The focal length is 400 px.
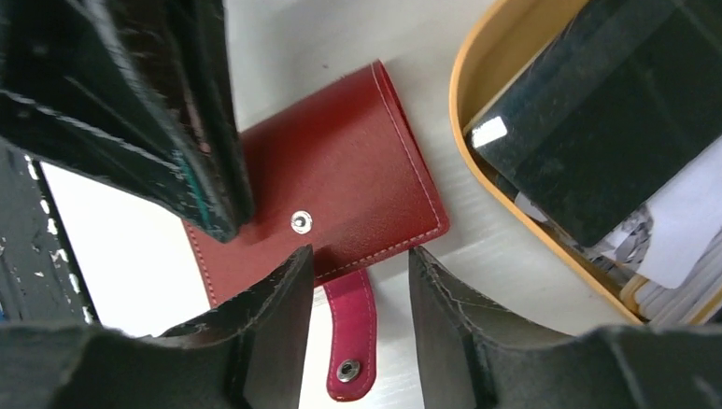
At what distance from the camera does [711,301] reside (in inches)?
4.79

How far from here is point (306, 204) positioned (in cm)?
15.5

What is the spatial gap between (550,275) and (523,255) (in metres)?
0.01

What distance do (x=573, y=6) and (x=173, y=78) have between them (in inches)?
5.37

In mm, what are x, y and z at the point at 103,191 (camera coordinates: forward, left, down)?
(214, 137, -7)

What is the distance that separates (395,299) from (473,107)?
86 mm

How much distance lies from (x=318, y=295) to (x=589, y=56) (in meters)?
0.14

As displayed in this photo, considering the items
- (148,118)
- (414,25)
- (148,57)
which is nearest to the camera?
(148,57)

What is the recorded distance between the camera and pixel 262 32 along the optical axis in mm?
186

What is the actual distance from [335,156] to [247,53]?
77mm

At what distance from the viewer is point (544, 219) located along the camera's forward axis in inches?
5.31

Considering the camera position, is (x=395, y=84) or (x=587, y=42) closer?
(x=587, y=42)

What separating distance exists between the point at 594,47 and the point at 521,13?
0.085ft

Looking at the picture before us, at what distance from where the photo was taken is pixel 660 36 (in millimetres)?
123

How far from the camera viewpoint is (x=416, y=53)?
168 millimetres

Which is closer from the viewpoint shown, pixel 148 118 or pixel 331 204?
pixel 148 118

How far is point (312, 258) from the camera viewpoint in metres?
0.14

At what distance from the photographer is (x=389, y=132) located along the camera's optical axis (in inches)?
5.82

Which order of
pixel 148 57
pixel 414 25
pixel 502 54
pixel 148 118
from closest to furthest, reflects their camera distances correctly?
pixel 148 57 < pixel 148 118 < pixel 502 54 < pixel 414 25

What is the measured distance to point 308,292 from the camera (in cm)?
12.7

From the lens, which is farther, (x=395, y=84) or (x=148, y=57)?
(x=395, y=84)

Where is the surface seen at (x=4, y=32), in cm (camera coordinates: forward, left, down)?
(9.3, 8.2, -3.9)

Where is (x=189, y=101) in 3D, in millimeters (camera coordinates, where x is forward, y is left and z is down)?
(116, 49, -30)
